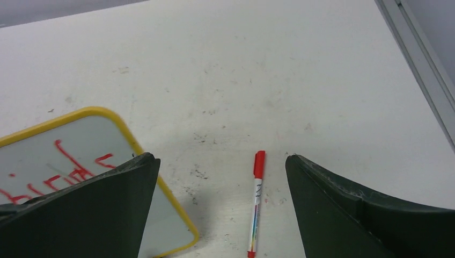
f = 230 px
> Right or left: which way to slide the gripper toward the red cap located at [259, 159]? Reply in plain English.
To reach the red cap located at [259, 159], the hand has to go right.
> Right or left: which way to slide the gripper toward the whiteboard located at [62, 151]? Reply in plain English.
To reach the whiteboard located at [62, 151], the hand has to go left.
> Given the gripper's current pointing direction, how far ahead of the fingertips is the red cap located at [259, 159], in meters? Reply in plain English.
The gripper's remaining advance to be level with the red cap located at [259, 159] is 0.103 meters.
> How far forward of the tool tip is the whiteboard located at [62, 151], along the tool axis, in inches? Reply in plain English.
Ignoring sideways offset, the whiteboard located at [62, 151] is ahead of the fingertips along the gripper's axis by 0.9 inches.
